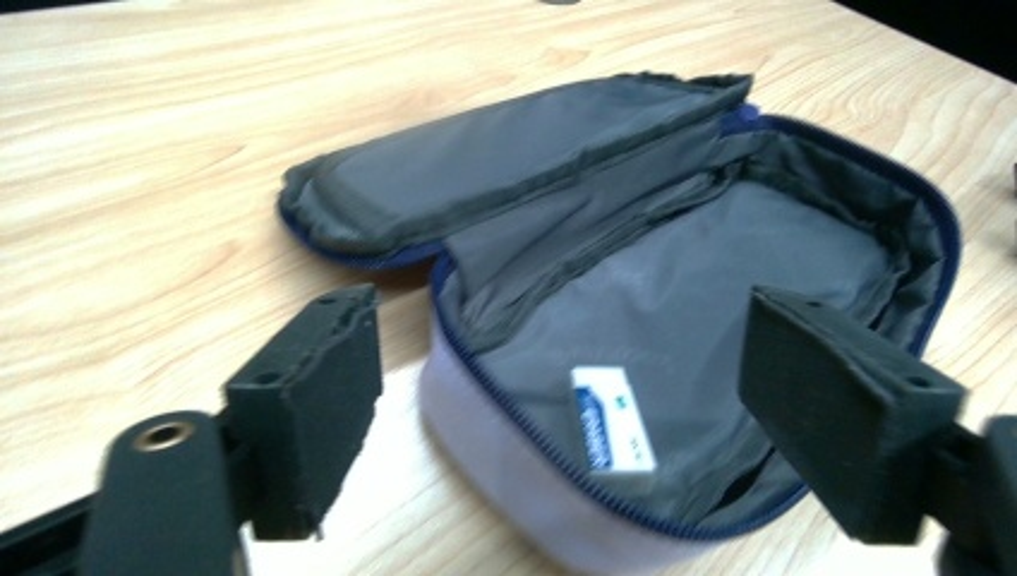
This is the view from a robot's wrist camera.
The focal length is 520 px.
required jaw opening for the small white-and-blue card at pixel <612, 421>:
2.0 centimeters
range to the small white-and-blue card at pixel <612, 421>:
17.0 centimeters
